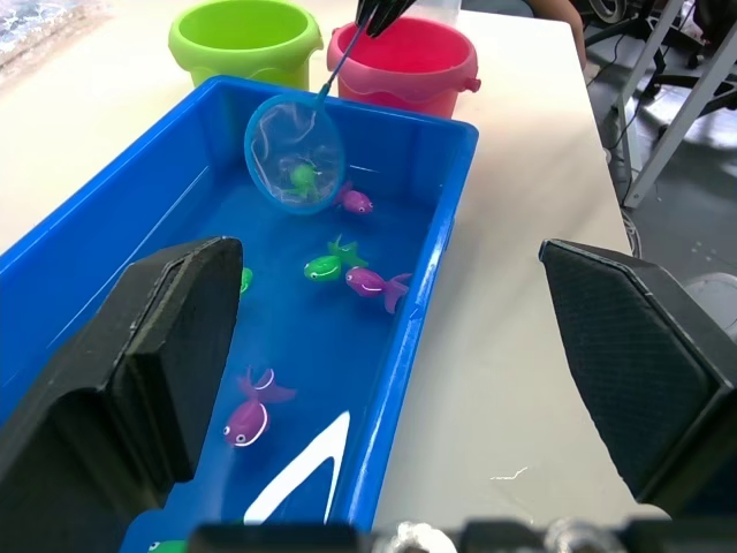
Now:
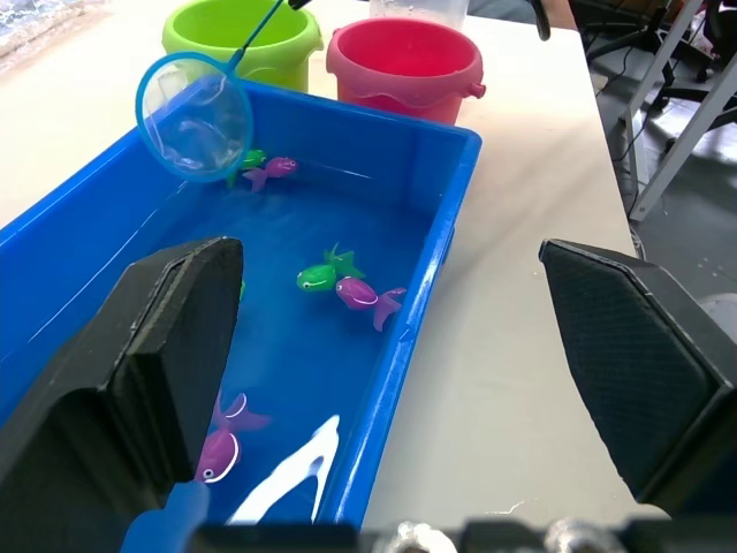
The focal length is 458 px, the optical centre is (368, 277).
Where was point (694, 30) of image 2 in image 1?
[684, 16]
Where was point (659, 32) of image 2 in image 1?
[649, 20]
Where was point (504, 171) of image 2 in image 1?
[500, 161]
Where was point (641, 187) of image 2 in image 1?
[635, 174]
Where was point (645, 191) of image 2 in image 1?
[638, 178]
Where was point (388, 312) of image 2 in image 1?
[398, 295]
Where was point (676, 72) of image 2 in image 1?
[667, 58]
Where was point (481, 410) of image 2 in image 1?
[485, 386]
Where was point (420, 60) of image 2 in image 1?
[417, 56]
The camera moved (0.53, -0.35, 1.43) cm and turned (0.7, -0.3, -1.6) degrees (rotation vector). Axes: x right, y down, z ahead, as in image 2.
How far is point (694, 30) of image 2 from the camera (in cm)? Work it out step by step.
In image 1: (684, 16)
Lens distortion: small
With the camera's turn undone = (684, 16) rotated by (-0.7, 0.3, 1.6) degrees = (692, 31)
Parallax in x = 692 - 694 = -2 px, too small to triangulate
Depth by eye ≈ 169.3 cm
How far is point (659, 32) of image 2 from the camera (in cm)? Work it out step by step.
In image 1: (649, 20)
Lens distortion: small
With the camera's turn undone = (649, 20) rotated by (-0.7, 0.3, 1.6) degrees = (657, 34)
Parallax in x = 657 - 659 = -2 px, too small to triangulate
Depth by eye ≈ 180.5 cm
